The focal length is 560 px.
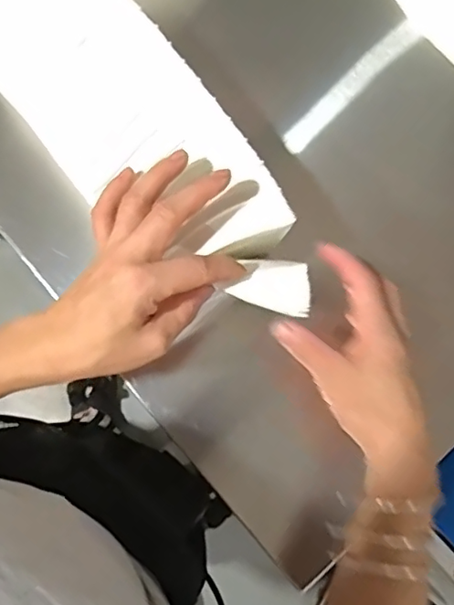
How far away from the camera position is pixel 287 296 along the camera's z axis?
0.385m

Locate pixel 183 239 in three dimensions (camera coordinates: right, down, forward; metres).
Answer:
(-0.030, -0.043, 0.381)

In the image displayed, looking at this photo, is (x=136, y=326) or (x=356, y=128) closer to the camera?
(x=136, y=326)

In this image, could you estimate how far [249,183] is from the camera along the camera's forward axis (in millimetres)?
393

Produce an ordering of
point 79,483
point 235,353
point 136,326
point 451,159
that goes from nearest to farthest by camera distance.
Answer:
1. point 136,326
2. point 79,483
3. point 451,159
4. point 235,353

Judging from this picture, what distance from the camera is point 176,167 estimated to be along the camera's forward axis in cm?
36.3

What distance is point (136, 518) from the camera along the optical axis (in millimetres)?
476

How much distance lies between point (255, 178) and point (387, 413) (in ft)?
0.594

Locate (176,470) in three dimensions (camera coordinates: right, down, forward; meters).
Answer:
(-0.044, 0.145, 0.491)

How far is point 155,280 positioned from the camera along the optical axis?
1.079ft

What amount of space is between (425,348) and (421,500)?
1.004 ft

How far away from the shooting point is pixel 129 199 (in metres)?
0.351

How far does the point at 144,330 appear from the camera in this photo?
0.343 m

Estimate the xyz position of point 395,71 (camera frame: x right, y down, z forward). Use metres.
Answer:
(0.195, -0.268, 0.661)

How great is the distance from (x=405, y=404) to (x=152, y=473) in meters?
0.226

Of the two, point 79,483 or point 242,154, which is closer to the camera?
point 242,154

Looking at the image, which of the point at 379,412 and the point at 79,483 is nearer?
the point at 379,412

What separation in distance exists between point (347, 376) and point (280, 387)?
57.0cm

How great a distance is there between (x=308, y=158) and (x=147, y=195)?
16.18 inches

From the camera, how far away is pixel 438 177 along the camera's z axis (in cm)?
66.1

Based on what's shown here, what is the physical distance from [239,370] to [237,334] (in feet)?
0.210

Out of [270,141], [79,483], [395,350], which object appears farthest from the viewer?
[270,141]

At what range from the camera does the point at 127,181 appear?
1.222 ft
